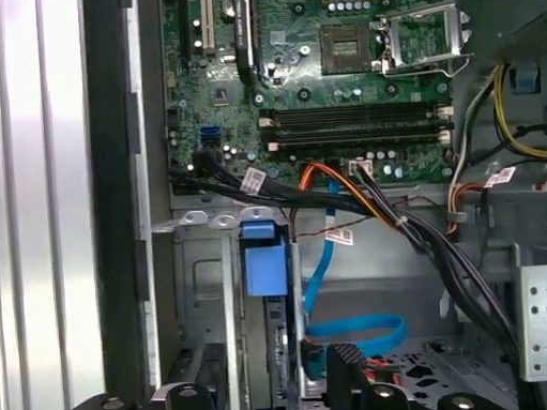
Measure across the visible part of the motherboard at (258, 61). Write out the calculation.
Actual size ≈ 22.1 cm
Opposite edges: (164, 61), (418, 61)
Size in the image = 418 − 164 = 254 px
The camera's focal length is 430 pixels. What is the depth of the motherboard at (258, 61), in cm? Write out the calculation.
Distance from the camera = focal length × actual size ÷ size in the image = 430 × 22.1 ÷ 254 = 37.4 cm
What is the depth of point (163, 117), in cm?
36.3
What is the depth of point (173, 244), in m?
0.388
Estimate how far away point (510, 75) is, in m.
0.372
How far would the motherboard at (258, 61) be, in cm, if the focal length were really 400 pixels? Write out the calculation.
Distance from the camera = focal length × actual size ÷ size in the image = 400 × 22.1 ÷ 254 = 34.8 cm
